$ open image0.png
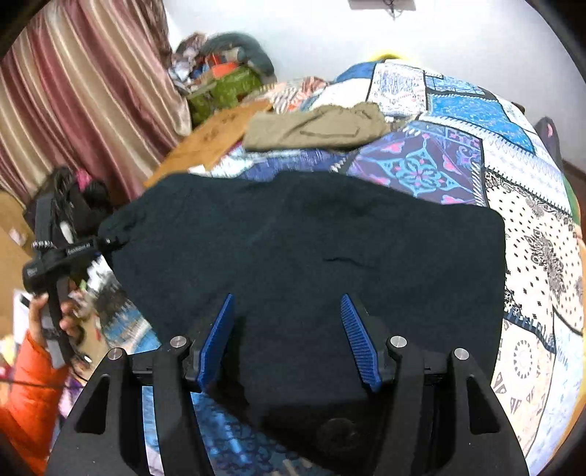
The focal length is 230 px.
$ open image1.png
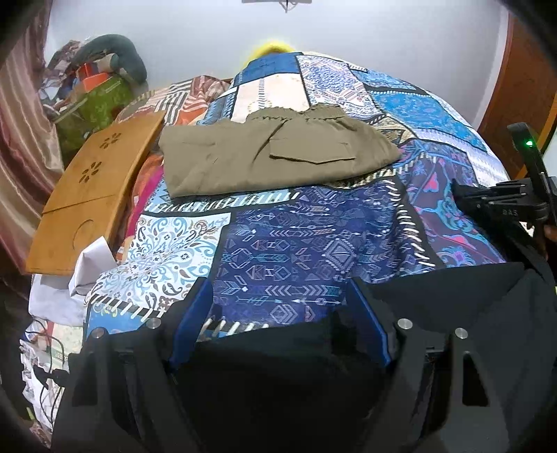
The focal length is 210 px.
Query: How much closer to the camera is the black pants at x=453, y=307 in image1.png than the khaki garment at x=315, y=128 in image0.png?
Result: 31.5 centimetres.
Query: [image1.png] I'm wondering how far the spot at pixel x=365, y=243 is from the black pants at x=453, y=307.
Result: Approximately 10.7 centimetres.
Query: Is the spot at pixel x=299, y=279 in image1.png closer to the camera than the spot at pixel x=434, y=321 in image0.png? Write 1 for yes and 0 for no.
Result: 0
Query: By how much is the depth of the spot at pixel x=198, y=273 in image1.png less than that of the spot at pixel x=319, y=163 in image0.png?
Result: 20.2 centimetres.
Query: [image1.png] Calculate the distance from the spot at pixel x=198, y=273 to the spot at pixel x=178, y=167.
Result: Approximately 15.6 centimetres.
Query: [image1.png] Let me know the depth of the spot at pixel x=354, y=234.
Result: Approximately 20.3 centimetres.
